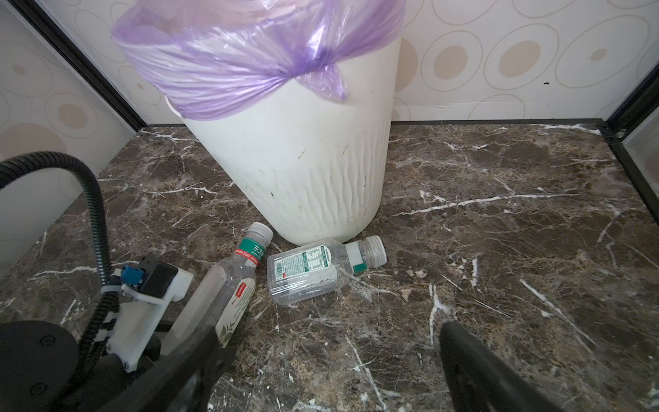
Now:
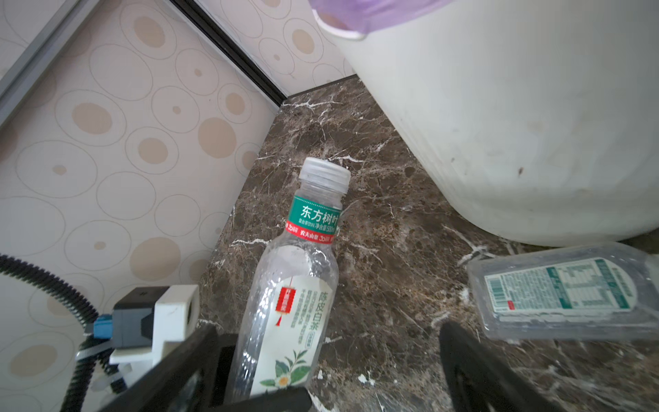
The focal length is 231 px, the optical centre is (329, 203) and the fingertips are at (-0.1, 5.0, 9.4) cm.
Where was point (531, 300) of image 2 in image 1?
[293, 271]
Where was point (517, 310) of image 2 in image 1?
[286, 277]
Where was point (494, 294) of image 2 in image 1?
[277, 271]
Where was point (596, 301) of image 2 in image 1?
[317, 265]
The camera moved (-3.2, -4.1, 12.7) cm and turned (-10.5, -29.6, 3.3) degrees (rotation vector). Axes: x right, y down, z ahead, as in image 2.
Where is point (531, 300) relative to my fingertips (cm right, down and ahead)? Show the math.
In image 1: (293, 271)
Lens distortion: small
Without the rotation = (293, 271) rotated by (10.5, 29.6, -3.3) degrees = (419, 227)
Shift in x = 419 - 531 = -112 px
Pixels from centre = 419 - 329 = 90 px
Depth = (focal length * move right - pixels from centre * move ahead) / shift = (231 * (-3.2) - 90 * 12.7) / (-112) = (-739.2 - 1143) / (-112) = -1882.2 / (-112) = 16.8 cm
Right of the camera ≈ 14.8 cm
Down from the camera ≈ 6.6 cm
From the fingertips = (right, down, depth) - fingertips = (14.8, 6.6, 16.8) - (-0.1, 5.0, 9.4) = (14.9, 1.6, 7.4) cm
Is that point where the fingertips would close? no
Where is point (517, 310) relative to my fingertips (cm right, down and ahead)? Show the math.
In image 1: (286, 277)
Lens distortion: small
Without the rotation = (286, 277) rotated by (10.5, 29.6, -3.3) degrees = (412, 233)
Shift in x = 412 - 517 = -105 px
Pixels from centre = 412 - 329 = 83 px
Depth = (focal length * move right - pixels from centre * move ahead) / shift = (231 * (-3.2) - 83 * 12.7) / (-105) = (-739.2 - 1054.1) / (-105) = -1793.3 / (-105) = 17.1 cm
Right of the camera ≈ 14.0 cm
Down from the camera ≈ 7.4 cm
From the fingertips = (right, down, depth) - fingertips = (14.0, 7.4, 17.1) - (-0.1, 5.0, 9.4) = (14.1, 2.4, 7.7) cm
Is that point where the fingertips would close? no
